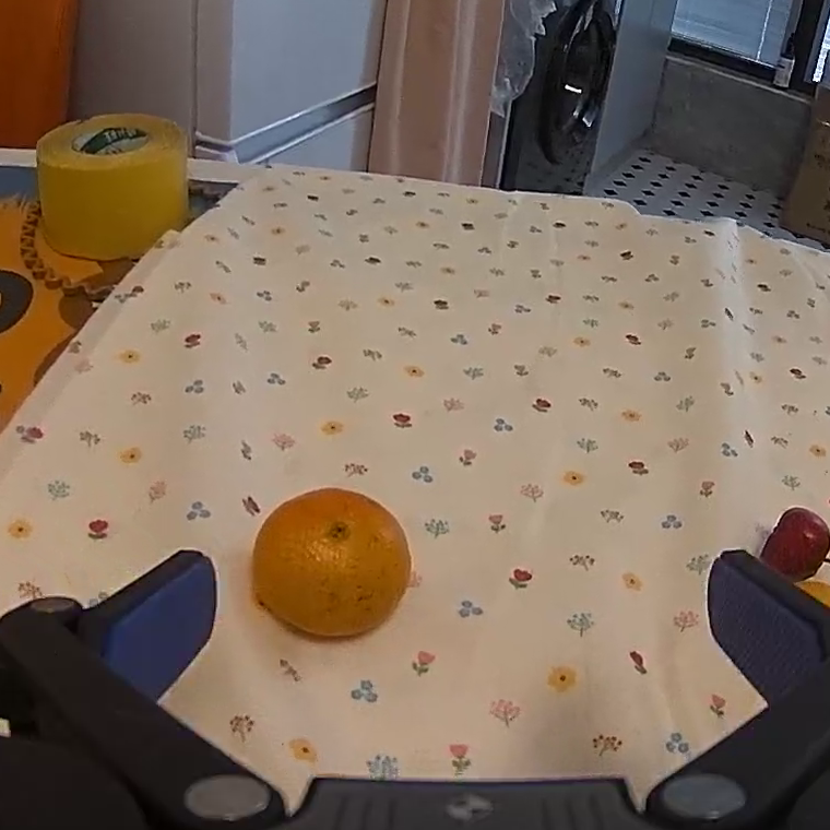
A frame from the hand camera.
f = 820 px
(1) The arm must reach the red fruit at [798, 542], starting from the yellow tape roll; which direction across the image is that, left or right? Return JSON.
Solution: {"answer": "right"}
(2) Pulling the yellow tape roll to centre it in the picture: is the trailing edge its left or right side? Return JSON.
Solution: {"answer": "left"}
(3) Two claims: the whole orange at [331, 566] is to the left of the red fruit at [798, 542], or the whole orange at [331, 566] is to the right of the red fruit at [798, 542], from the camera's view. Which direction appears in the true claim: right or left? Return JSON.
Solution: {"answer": "left"}
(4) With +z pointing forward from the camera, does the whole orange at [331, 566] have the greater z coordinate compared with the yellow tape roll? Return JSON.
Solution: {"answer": "no"}
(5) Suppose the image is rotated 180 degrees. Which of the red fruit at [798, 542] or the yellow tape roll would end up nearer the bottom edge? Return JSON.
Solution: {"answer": "the yellow tape roll"}
